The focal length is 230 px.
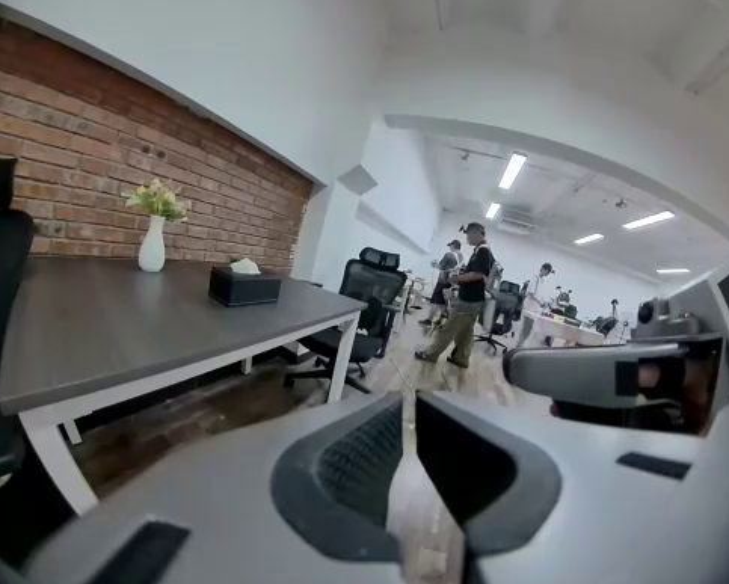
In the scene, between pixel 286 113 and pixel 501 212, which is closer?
pixel 286 113

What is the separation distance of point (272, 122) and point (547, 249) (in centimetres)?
561.0

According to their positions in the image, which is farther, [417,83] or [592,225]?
[592,225]

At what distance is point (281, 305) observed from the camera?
2.656 ft

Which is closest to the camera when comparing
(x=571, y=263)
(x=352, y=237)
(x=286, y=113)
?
(x=286, y=113)

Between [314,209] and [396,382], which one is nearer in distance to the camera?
[314,209]

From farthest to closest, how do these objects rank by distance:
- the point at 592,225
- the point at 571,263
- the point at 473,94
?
the point at 571,263
the point at 592,225
the point at 473,94

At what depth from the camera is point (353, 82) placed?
137.4cm

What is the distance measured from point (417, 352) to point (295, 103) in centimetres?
253.0

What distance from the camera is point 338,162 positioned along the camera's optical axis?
1.584 m

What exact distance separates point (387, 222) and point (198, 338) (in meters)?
2.753

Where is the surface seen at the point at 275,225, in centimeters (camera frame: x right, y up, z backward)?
(-61.2, 44.2, -150.4)

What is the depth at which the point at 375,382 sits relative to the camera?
5.877 ft

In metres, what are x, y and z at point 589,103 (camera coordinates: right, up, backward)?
(1.587, 1.424, -0.850)

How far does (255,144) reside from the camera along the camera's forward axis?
1.065m

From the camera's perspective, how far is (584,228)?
350.4cm

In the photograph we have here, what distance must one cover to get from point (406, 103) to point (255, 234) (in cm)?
148.3

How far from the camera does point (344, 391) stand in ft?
4.855

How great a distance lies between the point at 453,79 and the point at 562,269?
4.909 m

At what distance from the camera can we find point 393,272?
1.815 meters

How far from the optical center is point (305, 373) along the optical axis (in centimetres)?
152.9

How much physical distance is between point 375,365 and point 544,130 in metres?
2.365

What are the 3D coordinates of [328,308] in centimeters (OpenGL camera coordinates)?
(-14.7, -6.7, -93.0)
